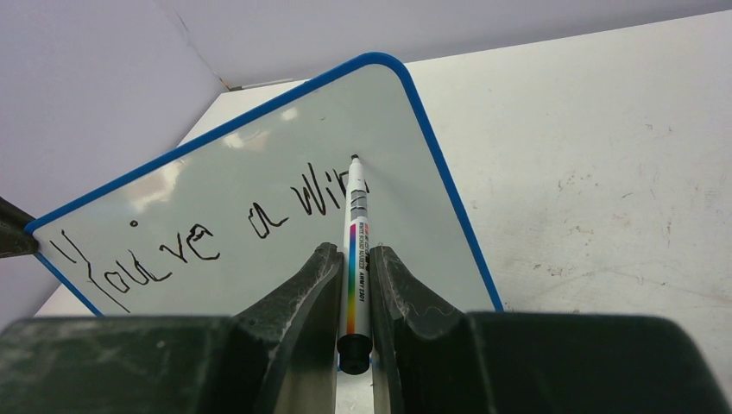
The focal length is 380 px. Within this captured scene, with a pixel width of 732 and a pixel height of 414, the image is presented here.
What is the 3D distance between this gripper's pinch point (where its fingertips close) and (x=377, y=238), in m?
0.10

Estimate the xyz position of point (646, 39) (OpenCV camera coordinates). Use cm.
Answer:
(32.3, -19.1, 42.2)

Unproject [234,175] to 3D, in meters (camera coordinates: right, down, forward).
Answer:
(-0.081, -0.019, 0.235)

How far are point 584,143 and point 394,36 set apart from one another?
14.77 inches

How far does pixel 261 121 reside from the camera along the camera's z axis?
219mm

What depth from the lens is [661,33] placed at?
1.370ft

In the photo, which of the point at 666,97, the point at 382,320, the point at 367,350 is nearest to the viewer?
the point at 382,320

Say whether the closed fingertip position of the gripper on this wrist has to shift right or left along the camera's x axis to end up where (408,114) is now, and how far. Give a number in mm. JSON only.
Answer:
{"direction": "right", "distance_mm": 28}

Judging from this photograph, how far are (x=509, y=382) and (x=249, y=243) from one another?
244 mm

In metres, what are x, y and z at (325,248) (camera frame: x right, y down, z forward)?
(-0.013, 0.015, 0.133)

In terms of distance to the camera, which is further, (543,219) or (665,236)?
(543,219)

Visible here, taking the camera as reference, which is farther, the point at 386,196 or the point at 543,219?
the point at 543,219

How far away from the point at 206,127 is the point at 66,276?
590mm

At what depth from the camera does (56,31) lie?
0.65 meters

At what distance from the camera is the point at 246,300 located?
0.912 feet

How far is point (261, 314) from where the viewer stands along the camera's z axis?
77 mm

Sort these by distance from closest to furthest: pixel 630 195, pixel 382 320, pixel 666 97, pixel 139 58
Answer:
pixel 382 320 < pixel 630 195 < pixel 666 97 < pixel 139 58

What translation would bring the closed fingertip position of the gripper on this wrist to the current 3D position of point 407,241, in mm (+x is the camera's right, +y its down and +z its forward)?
(32, 4, 93)

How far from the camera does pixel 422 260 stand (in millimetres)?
248

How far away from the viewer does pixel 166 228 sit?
257 millimetres

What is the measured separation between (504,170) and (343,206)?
0.22 metres

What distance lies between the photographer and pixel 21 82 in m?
0.62

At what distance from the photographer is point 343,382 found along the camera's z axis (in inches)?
12.56

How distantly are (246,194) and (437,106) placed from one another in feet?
1.13

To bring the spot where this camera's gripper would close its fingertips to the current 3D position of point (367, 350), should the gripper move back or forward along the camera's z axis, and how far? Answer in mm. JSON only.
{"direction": "back", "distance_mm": 45}

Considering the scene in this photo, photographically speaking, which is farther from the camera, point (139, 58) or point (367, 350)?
point (139, 58)

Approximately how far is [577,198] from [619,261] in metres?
0.07
